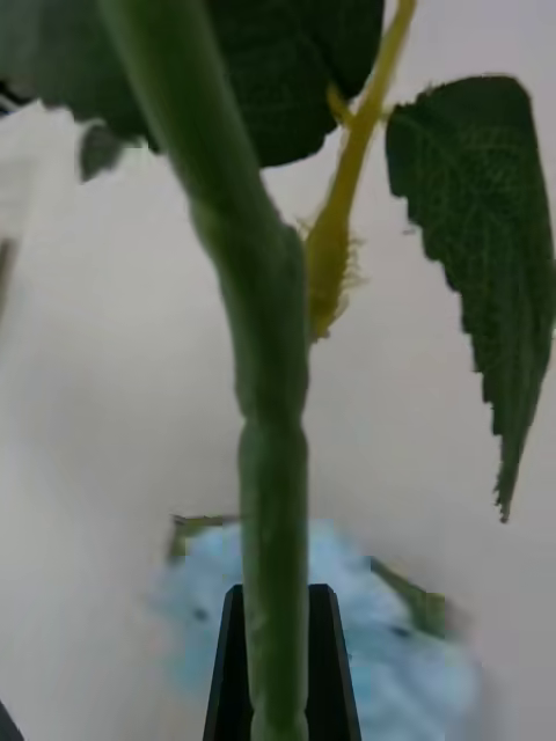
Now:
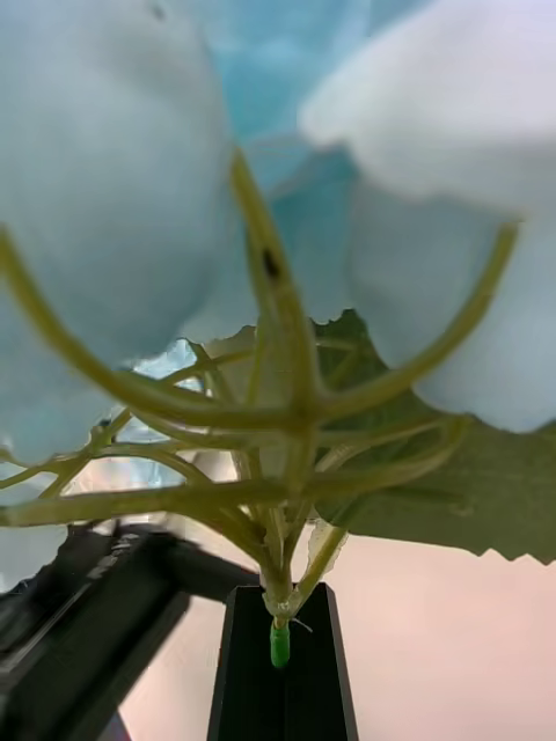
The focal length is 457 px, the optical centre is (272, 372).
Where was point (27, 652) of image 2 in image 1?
out of view
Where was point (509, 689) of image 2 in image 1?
[149, 469]
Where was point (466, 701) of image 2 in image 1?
[130, 490]
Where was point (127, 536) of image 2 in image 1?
out of view
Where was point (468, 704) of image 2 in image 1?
[131, 491]
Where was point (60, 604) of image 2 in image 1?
out of view
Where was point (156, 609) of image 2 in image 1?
out of view
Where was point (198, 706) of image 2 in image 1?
out of view
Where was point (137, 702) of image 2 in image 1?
out of view
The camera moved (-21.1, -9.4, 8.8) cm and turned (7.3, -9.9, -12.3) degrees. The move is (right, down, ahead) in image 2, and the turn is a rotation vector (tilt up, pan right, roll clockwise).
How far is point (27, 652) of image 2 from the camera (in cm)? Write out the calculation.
In image 1: out of view, so can't triangulate
Depth by eye ≈ 21.0 cm
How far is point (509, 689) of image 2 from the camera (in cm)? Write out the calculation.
In image 1: (149, 469)
Lens distortion: too large to triangulate
Depth by eye ≈ 29.3 cm
